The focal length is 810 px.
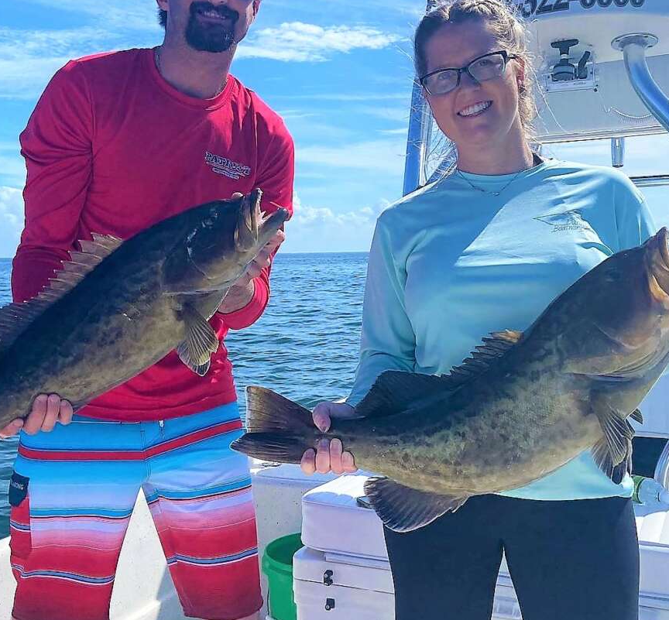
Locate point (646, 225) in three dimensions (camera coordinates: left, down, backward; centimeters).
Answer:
(-87, -24, -230)

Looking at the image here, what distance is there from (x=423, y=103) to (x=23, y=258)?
205cm

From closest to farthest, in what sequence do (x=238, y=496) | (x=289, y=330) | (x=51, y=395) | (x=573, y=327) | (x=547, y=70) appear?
(x=573, y=327)
(x=51, y=395)
(x=238, y=496)
(x=547, y=70)
(x=289, y=330)

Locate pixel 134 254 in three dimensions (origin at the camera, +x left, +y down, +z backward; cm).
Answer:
(64, -18, -255)

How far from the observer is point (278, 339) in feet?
72.0

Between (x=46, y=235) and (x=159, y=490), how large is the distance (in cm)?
101

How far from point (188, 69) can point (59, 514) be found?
1.64 m

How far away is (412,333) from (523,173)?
1.87ft

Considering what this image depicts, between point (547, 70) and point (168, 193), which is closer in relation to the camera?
point (168, 193)

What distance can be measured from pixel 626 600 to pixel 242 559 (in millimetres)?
1413

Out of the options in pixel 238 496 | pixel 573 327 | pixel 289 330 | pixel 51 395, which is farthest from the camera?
pixel 289 330

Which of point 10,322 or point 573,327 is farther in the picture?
point 10,322

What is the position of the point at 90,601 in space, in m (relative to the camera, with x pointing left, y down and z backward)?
(0.86, 1.03, -2.88)

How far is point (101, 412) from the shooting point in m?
2.87

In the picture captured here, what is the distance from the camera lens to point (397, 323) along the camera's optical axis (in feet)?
8.02

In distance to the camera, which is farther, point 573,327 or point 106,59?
point 106,59

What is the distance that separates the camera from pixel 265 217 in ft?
8.40

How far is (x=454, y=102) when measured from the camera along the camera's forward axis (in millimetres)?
2326

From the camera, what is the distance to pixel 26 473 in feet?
9.37

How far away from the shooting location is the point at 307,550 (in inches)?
134

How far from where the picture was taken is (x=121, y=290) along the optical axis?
2.54m

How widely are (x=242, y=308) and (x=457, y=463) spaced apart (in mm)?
1149

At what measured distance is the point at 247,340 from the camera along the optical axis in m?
21.5
